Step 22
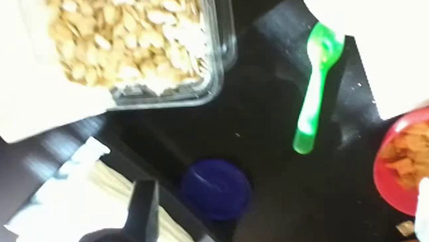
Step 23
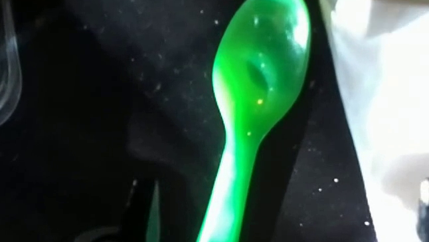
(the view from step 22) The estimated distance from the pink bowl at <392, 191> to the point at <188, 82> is 25.3 cm.
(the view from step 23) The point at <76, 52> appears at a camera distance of 18.9 cm.
